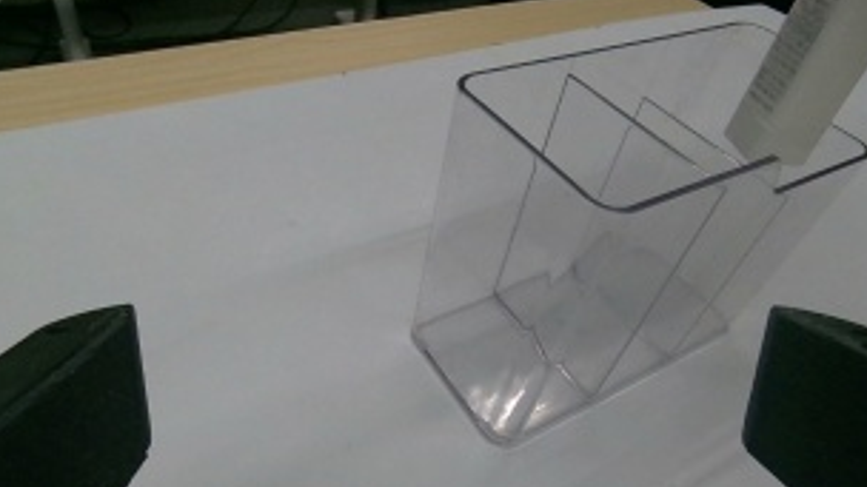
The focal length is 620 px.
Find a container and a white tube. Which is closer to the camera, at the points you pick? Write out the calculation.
Container: at (617, 229), depth: about 13.6 cm
White tube: at (842, 15), depth: about 15.8 cm
Depths: 13.6 < 15.8
Answer: container
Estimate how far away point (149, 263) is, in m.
0.246
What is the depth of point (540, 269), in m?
0.155
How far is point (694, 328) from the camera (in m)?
0.223
